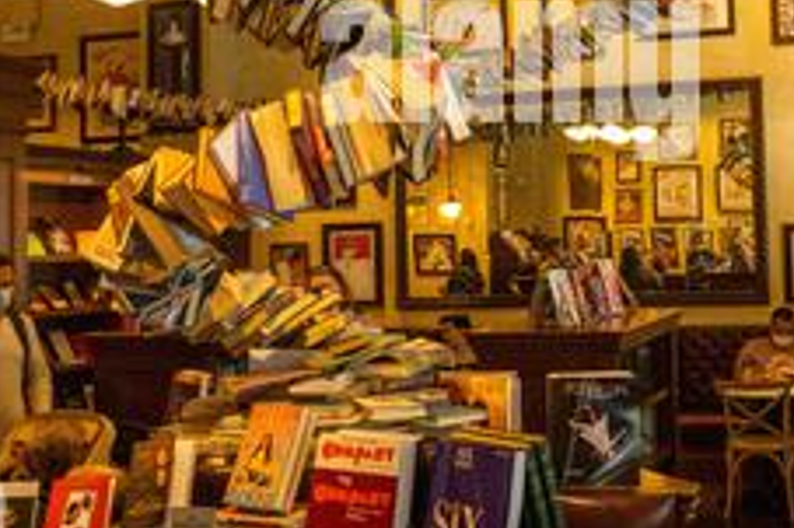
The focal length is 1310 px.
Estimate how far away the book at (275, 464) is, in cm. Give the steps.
Edges: (287, 401), (256, 512)
Real size ≈ 21.0 cm
Apparent size = sqrt((287 - 256)^2 + (512 - 401)^2) = 115 px
Distance from the camera = focal length * real size / apparent size = 1310 * 21.0 / 115 = 239.2 cm
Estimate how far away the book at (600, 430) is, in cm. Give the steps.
Edges: (594, 372), (594, 487)
Real size ≈ 29.4 cm
Apparent size = 487 - 372 = 115 px
Distance from the camera = focal length * real size / apparent size = 1310 * 29.4 / 115 = 334.9 cm
